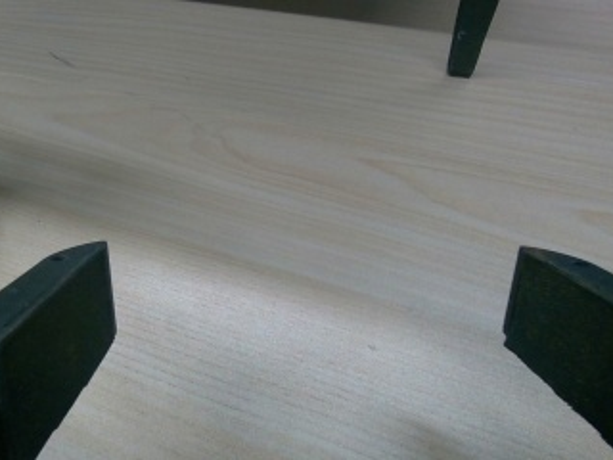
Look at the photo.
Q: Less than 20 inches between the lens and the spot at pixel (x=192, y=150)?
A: yep
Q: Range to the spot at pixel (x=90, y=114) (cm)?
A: approx. 29.2 centimeters
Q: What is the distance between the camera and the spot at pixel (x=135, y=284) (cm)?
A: approx. 19.6 centimeters
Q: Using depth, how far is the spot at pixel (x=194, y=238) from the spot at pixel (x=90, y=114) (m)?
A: approx. 0.153 meters
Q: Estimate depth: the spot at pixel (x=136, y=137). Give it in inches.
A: approx. 10.8 inches
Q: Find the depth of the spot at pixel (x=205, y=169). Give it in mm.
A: approx. 255 millimeters
